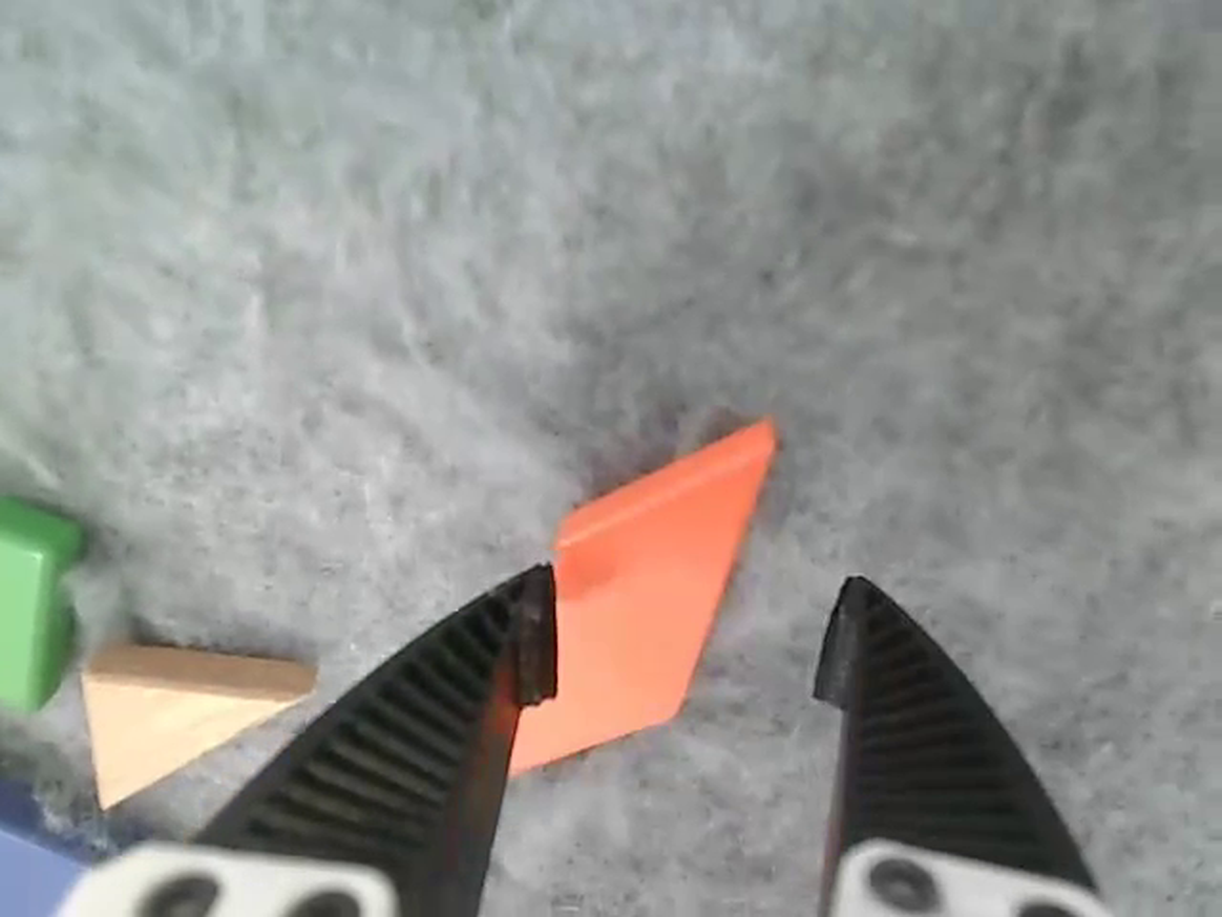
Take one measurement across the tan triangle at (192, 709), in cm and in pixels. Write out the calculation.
Physical size ≈ 2.0 cm
Edge pixels: (158, 647), (213, 747)
Apparent size = √((213 − 158)² + (747 − 647)²) = 114 px
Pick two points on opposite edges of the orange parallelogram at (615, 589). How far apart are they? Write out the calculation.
Physical size ≈ 2.8 cm
Edge pixels: (552, 567), (712, 623)
Apparent size = √((712 − 552)² + (623 − 567)²) = 170 px
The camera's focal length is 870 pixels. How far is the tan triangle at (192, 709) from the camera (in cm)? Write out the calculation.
Distance from the camera = focal length × physical size / apparent size = 870 × 2.0 / 114 = 15.3 cm
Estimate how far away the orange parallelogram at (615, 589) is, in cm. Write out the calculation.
Distance from the camera = focal length × physical size / apparent size = 870 × 2.8 / 170 = 14.3 cm
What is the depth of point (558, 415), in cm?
13.1
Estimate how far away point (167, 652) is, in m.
0.150
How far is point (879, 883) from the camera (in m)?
0.073
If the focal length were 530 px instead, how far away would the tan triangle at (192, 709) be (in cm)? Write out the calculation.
Distance from the camera = focal length × physical size / apparent size = 530 × 2.0 / 114 = 9.3 cm
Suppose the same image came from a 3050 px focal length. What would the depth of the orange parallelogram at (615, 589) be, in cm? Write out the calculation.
Distance from the camera = focal length × physical size / apparent size = 3050 × 2.8 / 170 = 50.2 cm
